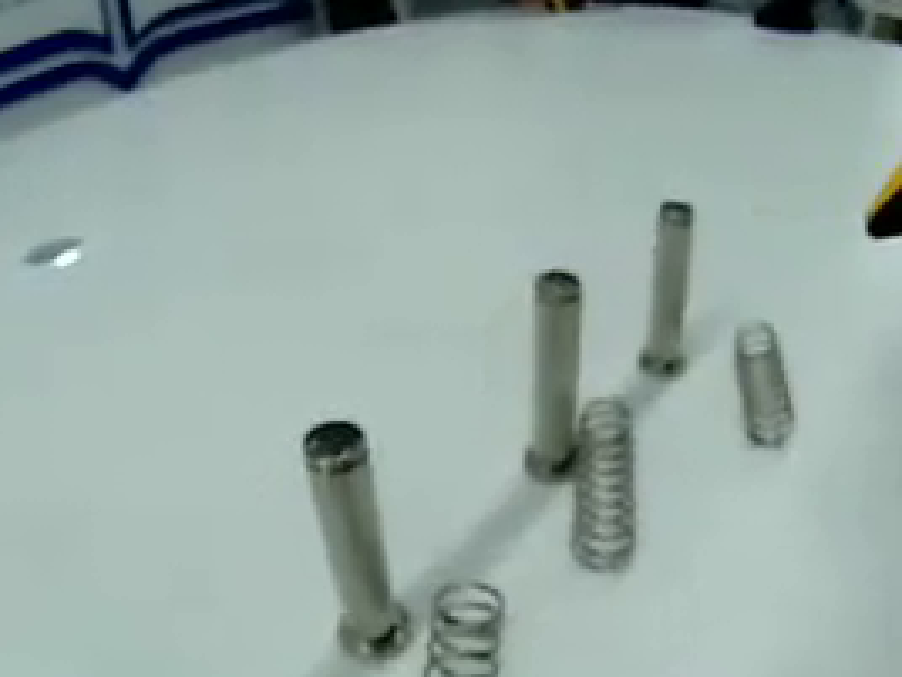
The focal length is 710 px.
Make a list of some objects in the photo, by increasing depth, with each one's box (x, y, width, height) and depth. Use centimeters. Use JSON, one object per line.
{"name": "metal pin", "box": [303, 421, 108, 239], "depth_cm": 15.0}
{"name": "metal coil spring", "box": [572, 397, 64, 176], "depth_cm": 18.1}
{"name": "metal pin", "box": [525, 269, 57, 213], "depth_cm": 19.3}
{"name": "metal pin", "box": [639, 202, 54, 175], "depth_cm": 19.9}
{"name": "metal pin", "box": [734, 320, 60, 128], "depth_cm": 20.9}

